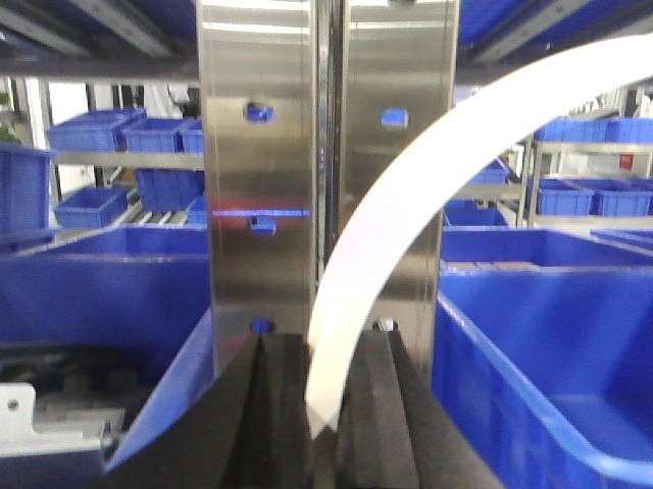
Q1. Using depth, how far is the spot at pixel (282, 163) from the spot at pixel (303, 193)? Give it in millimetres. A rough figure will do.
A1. 16 mm

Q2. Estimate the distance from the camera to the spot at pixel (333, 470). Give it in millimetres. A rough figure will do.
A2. 93 mm

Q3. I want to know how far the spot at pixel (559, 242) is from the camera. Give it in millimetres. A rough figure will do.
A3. 933 mm

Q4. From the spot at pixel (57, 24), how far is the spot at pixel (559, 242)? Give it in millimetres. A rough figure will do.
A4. 928 mm

